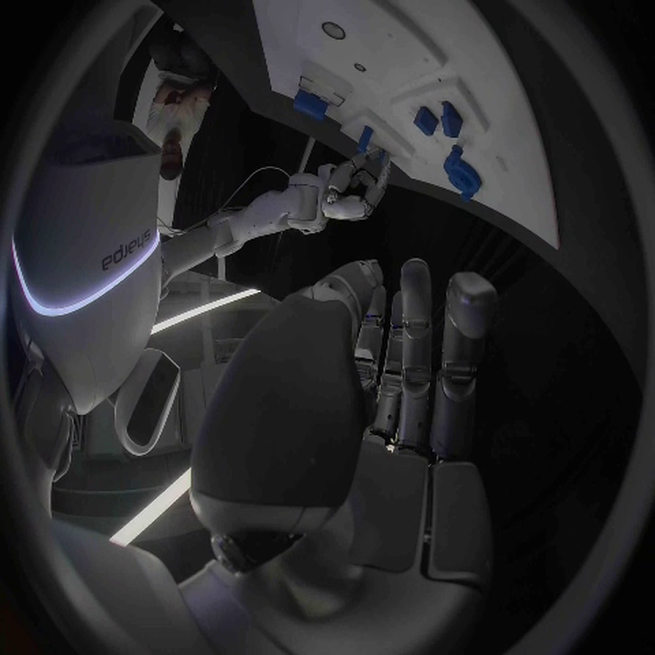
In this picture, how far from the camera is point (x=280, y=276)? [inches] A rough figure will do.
67 in

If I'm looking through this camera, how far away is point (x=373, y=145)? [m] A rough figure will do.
0.30 m

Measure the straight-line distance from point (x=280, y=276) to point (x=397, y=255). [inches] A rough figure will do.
45 in

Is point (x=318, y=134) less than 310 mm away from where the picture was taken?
no

